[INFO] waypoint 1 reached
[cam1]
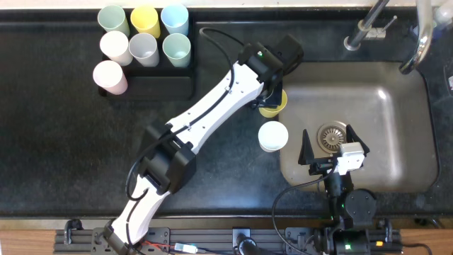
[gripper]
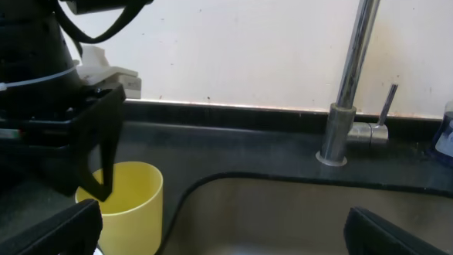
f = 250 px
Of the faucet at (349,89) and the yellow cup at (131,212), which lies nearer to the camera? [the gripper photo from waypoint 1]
yellow cup
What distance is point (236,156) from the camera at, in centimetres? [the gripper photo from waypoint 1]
42.0
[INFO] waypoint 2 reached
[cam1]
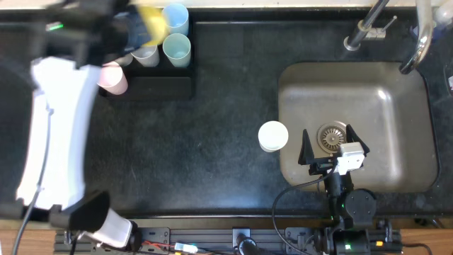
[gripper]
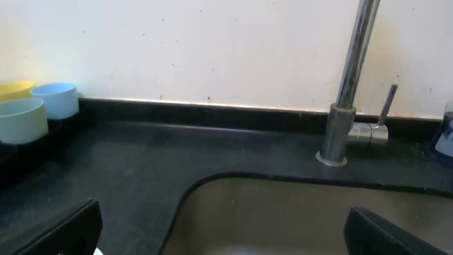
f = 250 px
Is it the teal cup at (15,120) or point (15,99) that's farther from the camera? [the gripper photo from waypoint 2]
point (15,99)
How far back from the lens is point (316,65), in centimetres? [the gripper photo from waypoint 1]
46.9
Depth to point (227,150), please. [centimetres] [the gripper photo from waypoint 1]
43.7
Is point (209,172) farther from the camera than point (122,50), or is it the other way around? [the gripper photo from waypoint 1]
point (122,50)
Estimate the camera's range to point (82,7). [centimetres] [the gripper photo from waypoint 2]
47.6
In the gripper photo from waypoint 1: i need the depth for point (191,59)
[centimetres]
49.3
